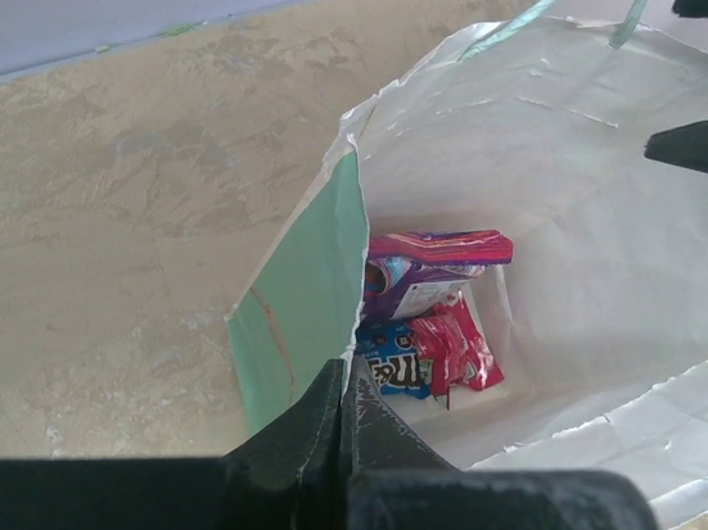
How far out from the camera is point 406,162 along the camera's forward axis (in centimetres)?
23.5

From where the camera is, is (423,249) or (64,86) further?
(64,86)

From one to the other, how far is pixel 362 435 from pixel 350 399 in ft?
0.071

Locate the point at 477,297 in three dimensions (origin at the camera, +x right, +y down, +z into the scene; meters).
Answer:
(0.098, 0.026, 0.393)

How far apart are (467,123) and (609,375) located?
0.191m

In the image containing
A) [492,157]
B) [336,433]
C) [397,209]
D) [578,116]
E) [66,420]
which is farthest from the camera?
[66,420]

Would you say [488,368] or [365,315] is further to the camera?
[488,368]

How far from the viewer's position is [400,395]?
0.375 meters

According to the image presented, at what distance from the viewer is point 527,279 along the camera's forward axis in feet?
1.158

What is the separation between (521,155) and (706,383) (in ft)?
0.498

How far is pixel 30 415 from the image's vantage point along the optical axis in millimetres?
325

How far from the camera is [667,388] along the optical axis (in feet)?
0.846

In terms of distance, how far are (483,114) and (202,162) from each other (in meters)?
0.258

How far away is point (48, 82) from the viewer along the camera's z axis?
392 millimetres

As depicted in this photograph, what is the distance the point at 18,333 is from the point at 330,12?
377mm

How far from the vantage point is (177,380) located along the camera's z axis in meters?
0.352

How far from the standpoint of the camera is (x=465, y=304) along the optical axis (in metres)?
0.387

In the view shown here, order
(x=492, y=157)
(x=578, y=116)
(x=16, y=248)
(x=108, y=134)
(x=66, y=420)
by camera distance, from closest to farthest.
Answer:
(x=578, y=116), (x=492, y=157), (x=66, y=420), (x=16, y=248), (x=108, y=134)

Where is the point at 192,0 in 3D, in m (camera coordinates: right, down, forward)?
(-0.137, -0.223, 0.434)

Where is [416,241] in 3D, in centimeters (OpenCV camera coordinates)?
(3.4, -1.2, 26.6)

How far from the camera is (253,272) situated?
15.31 inches

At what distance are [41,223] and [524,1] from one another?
1.716 ft

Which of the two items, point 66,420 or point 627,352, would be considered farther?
point 66,420
